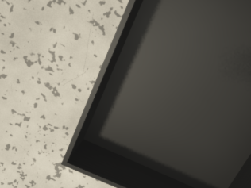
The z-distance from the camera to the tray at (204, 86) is 25.6 centimeters.
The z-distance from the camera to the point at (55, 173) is 30.7 centimeters.
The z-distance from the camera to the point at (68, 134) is 29.3 centimeters.
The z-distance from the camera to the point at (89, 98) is 22.7 centimeters.
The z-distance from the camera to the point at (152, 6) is 24.6 centimeters.
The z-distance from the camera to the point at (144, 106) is 26.9 centimeters.
